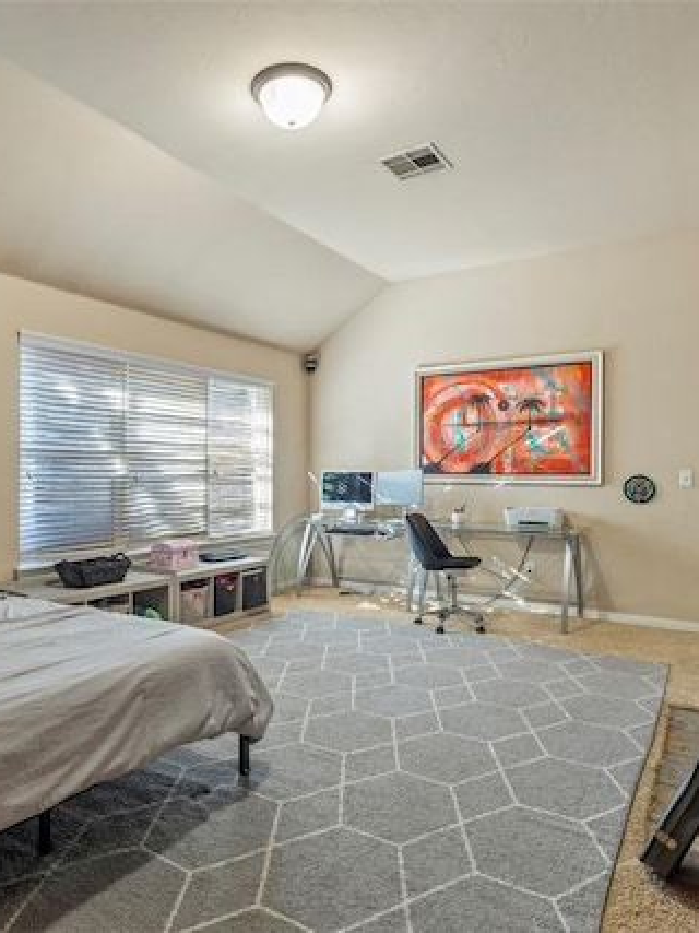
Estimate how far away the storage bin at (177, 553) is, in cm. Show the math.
Endpoints: (149, 555), (199, 554)
Real size ~ 35.2 cm
Size in the image = sqrt((199 - 149)**2 + (555 - 554)**2) = 50 px
Focal length ~ 630 px
Distance from the camera = focal length * real size / size in the image = 630 * 35.2 / 50 = 443.5 cm
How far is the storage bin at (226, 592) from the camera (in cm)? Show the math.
Endpoints: (225, 574), (225, 615)
Real size ~ 31.8 cm
Size in the image = 615 - 574 = 41 px
Distance from the camera = focal length * real size / size in the image = 630 * 31.8 / 41 = 488.6 cm
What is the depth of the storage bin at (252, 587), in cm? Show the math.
Endpoints: (253, 569), (254, 610)
Real size ~ 33.3 cm
Size in the image = sqrt((254 - 253)**2 + (610 - 569)**2) = 41 px
Distance from the camera = focal length * real size / size in the image = 630 * 33.3 / 41 = 511.7 cm
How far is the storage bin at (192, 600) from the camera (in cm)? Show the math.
Endpoints: (194, 581), (194, 624)
Real size ~ 31.1 cm
Size in the image = 624 - 581 = 43 px
Distance from the camera = focal length * real size / size in the image = 630 * 31.1 / 43 = 455.7 cm
